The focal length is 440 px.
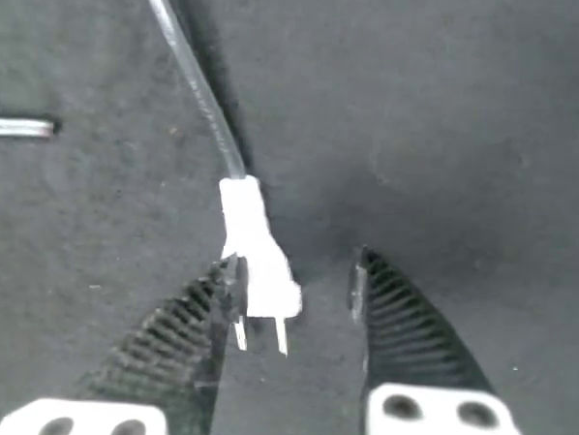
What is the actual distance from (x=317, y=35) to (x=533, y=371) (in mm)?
123

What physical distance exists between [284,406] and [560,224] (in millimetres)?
101

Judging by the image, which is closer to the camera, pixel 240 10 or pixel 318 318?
pixel 240 10

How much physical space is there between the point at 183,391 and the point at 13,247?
0.075 m

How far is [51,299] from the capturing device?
0.430 ft

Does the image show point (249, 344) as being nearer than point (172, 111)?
No

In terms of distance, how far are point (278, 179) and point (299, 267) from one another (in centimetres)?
2.8

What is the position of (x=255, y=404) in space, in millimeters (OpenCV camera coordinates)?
(-12, 63, 150)

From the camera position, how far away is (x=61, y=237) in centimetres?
12.1

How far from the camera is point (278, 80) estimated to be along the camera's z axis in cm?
10.2

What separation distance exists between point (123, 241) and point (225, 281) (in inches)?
1.29

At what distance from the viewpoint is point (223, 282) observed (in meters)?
0.111

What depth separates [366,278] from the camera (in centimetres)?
11.3

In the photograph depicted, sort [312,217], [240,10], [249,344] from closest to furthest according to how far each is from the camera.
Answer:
[240,10], [312,217], [249,344]

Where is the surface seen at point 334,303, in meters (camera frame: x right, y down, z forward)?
(0.013, 0.025, 0.131)

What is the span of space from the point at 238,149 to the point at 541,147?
7.4 centimetres

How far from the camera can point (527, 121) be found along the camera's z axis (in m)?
0.106

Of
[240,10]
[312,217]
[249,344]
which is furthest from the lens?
[249,344]

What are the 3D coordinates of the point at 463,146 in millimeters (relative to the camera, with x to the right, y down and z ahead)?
(42, -17, 109)

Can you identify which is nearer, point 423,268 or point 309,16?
point 309,16

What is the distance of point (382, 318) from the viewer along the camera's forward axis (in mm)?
100

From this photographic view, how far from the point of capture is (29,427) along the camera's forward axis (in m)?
0.071

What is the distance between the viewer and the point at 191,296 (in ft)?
0.345
